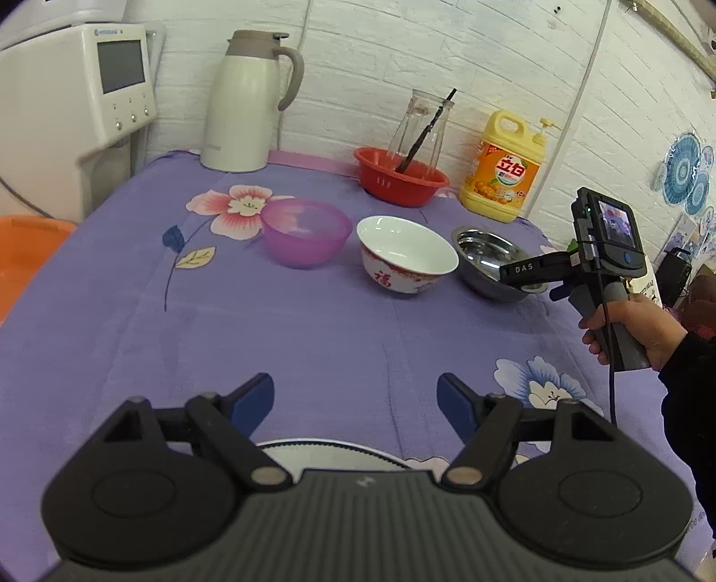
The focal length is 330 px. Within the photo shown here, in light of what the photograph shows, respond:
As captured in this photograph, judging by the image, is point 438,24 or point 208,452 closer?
point 208,452

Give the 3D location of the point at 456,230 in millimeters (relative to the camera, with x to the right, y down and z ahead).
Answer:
(117, -91, 435)

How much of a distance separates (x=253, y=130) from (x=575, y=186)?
0.842 meters

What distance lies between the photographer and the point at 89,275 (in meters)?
0.241

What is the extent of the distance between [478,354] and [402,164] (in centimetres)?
38.2

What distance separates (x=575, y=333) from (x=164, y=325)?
0.492 m

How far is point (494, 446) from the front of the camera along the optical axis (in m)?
0.071

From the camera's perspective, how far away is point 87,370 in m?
0.176

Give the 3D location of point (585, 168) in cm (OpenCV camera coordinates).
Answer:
(61.3, -36.6, 75.2)

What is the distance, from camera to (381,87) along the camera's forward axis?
58.6 cm

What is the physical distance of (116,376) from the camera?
184 mm

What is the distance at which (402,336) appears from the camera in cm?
31.0

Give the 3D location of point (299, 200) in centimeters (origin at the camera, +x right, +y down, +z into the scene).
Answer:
(-8.3, -11.5, 38.2)

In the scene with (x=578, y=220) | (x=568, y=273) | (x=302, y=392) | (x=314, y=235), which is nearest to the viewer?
(x=302, y=392)

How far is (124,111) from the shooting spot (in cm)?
38.5

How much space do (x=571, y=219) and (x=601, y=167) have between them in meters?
0.194

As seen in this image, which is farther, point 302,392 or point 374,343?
point 374,343

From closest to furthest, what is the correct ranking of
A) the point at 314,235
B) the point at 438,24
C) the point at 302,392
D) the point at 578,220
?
the point at 302,392, the point at 578,220, the point at 314,235, the point at 438,24

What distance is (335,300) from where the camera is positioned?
32.4 cm

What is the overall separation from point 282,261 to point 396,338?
14.6 cm

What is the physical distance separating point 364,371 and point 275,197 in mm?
324

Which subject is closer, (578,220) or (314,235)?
(578,220)

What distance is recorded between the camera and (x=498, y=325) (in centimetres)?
37.0
